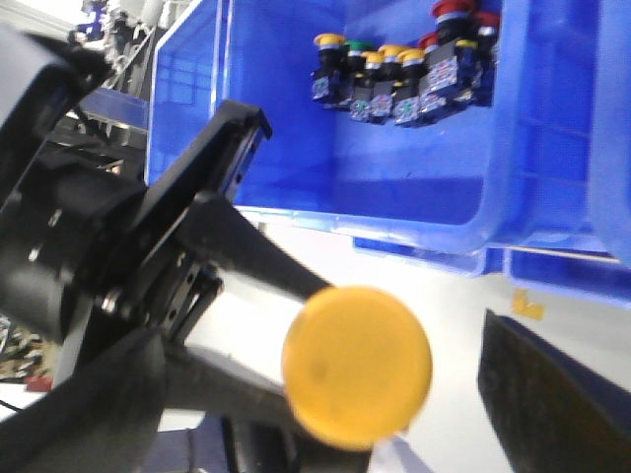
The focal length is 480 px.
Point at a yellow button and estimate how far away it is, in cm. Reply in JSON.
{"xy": [356, 350], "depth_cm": 11.0}
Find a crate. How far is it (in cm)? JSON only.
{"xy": [505, 150], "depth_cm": 21.9}
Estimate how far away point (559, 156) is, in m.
0.23
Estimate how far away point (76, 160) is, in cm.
18.0
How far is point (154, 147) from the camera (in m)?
0.88
